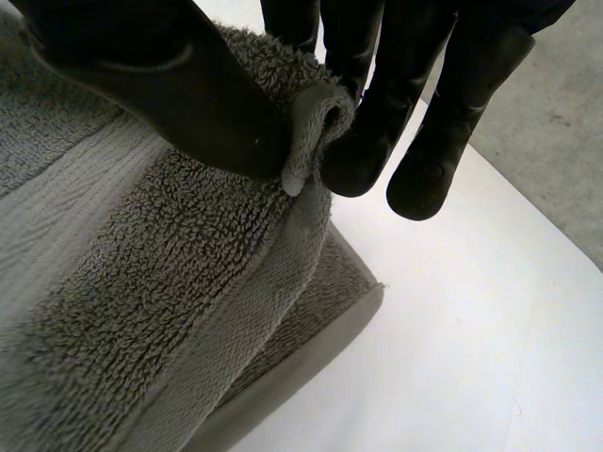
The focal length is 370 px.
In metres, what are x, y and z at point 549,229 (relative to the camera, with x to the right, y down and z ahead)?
(0.383, 0.010, 0.560)

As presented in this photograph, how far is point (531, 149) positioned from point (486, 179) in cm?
9.6

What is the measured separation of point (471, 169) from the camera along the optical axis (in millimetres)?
537

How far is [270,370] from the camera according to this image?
198 millimetres

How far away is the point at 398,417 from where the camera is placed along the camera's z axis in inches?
8.83

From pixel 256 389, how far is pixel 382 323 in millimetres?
108

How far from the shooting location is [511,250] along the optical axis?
0.440 metres

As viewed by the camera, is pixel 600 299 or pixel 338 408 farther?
pixel 600 299

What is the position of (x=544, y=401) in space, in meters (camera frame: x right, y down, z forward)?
(0.207, 0.151, 0.309)

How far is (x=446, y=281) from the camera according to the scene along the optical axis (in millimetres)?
330

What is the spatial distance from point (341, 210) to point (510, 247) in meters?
0.256

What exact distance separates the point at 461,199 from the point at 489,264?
0.306ft

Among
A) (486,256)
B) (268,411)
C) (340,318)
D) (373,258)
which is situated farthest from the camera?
(486,256)

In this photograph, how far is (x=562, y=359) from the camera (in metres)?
0.356

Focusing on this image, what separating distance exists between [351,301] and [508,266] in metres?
0.251

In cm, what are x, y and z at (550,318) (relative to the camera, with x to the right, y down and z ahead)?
(26.8, 10.2, 39.1)

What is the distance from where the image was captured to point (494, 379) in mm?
289

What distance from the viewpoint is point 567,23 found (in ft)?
1.592

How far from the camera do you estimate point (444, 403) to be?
0.818ft

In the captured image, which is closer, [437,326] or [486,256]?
[437,326]

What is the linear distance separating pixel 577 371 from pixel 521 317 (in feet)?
0.240

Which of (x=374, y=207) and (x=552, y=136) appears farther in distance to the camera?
(x=552, y=136)

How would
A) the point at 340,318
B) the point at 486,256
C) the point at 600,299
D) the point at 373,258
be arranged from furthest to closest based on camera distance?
1. the point at 600,299
2. the point at 486,256
3. the point at 373,258
4. the point at 340,318
